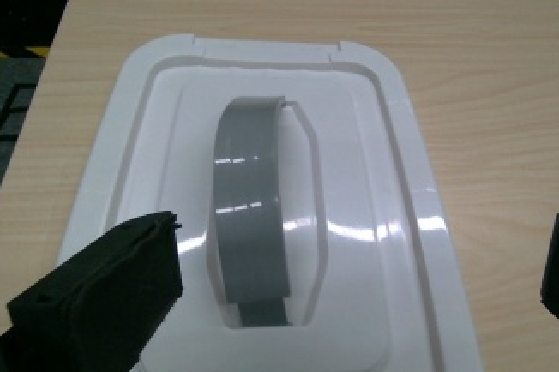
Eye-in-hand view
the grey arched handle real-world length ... 10.0 cm
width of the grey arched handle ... 2.4 cm
